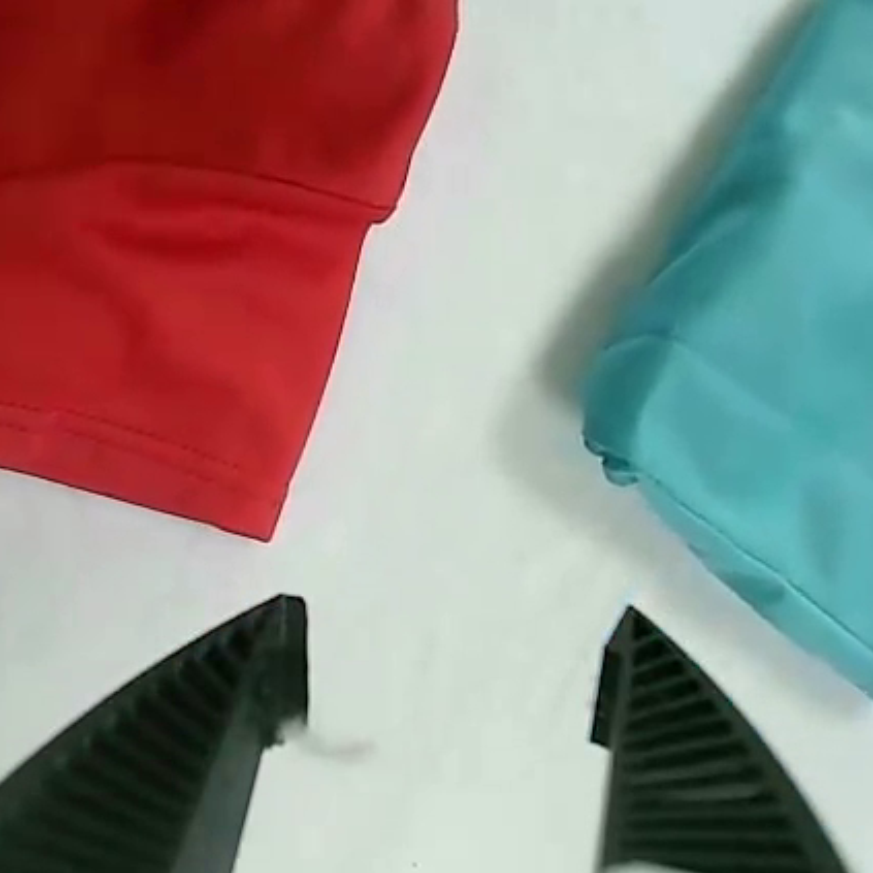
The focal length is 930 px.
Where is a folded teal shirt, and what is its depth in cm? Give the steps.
Position in the image: (834, 372)
Opposite edges: (790, 42), (790, 636)
Size in pixels = 636 - 42 = 594 px
Actual size ≈ 14.8 cm
Depth = focal length * actual size / size in pixels = 930 * 14.8 / 594 = 23.2 cm
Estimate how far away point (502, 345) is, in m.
0.242
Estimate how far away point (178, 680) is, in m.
0.114
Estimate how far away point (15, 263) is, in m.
0.220
